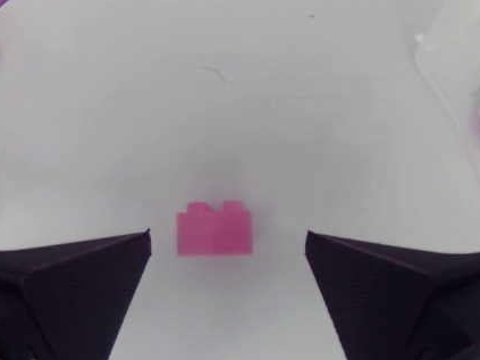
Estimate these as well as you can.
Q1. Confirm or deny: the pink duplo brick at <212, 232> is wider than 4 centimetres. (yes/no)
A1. no

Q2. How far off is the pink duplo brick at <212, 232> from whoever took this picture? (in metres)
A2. about 0.105 metres

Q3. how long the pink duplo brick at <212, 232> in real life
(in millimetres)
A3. about 31 millimetres

